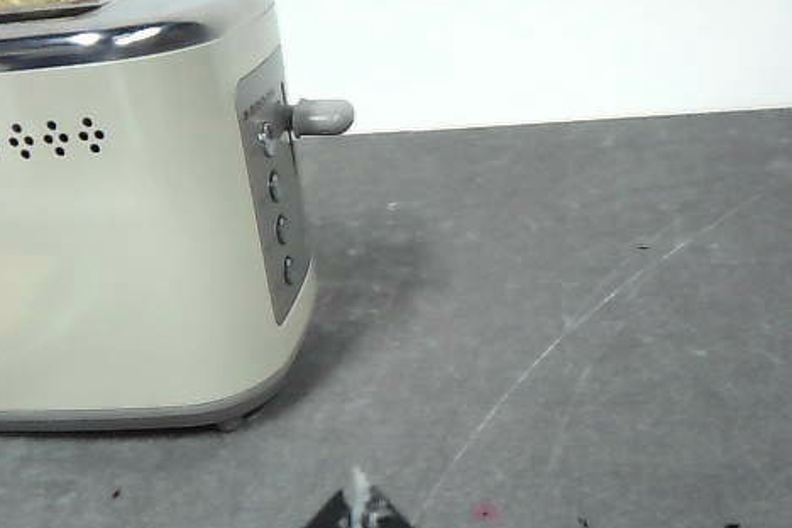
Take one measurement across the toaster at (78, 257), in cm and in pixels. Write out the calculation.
Real size ≈ 18.4 cm
Opposite edges: (76, 2), (80, 427)
Size in pixels = √((80 − 76)² + (427 − 2)²) = 425 px
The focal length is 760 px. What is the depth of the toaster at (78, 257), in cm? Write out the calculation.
Depth = focal length × real size / size in pixels = 760 × 18.4 / 425 = 32.9 cm
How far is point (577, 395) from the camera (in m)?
0.37
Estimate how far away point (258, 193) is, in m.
0.33
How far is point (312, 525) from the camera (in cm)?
11.3
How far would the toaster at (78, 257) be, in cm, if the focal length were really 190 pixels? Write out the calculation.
Depth = focal length × real size / size in pixels = 190 × 18.4 / 425 = 8.2 cm
